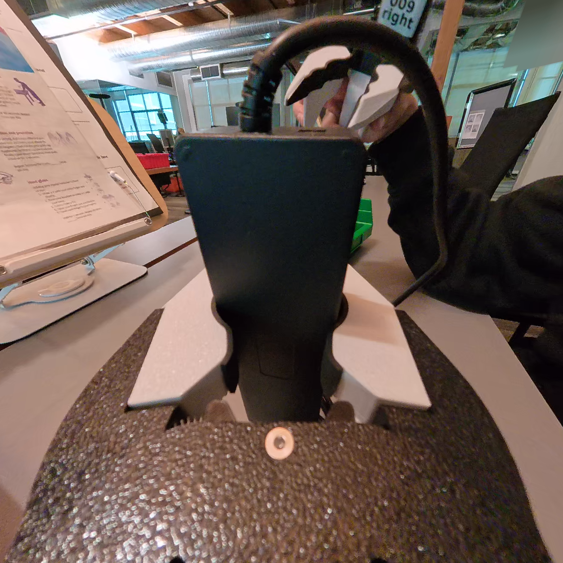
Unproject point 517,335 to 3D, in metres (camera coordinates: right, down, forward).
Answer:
(0.534, 0.122, 0.534)

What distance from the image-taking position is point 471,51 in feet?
15.787

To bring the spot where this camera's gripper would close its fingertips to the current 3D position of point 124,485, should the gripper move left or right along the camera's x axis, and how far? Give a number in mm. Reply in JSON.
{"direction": "left", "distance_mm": 29}

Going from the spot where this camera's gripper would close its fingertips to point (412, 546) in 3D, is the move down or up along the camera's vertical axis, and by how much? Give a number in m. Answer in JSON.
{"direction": "down", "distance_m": 0.057}

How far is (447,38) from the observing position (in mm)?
2741

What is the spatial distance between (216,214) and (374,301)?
70 mm

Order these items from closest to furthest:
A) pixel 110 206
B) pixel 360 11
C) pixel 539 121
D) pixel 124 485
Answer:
pixel 124 485 < pixel 110 206 < pixel 539 121 < pixel 360 11

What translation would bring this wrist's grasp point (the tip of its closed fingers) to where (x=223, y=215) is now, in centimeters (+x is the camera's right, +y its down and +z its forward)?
(-1.5, -0.3, -9.0)

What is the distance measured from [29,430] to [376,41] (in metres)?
0.341

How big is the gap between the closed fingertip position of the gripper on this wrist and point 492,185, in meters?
1.282

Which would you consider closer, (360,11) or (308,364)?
(308,364)

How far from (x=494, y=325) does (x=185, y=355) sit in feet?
1.262

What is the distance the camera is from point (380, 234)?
613 millimetres

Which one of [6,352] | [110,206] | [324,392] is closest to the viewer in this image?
[324,392]

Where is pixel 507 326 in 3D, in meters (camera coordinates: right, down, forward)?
(0.823, 0.163, 0.861)

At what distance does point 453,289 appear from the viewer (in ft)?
1.103

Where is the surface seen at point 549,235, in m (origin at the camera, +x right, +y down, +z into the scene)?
(0.302, -0.051, 0.266)

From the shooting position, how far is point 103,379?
66 mm

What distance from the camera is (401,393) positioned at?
6.4 centimetres

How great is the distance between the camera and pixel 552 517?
0.151 m

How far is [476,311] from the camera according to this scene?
331 millimetres

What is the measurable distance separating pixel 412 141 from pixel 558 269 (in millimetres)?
222

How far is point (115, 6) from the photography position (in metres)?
3.248

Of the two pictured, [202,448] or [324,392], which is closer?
[202,448]

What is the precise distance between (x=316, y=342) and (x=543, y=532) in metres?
0.206

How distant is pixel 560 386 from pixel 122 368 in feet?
1.302
